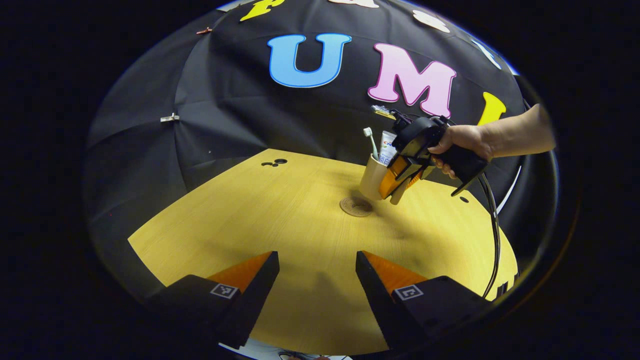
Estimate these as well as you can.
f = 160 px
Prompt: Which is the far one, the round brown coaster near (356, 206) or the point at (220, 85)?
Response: the point at (220, 85)

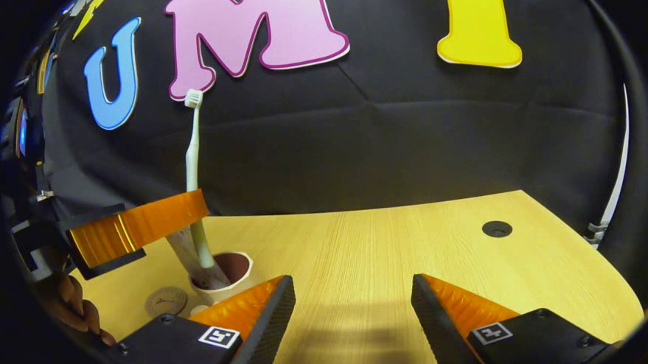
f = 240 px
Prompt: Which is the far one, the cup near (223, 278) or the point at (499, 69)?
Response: the point at (499, 69)

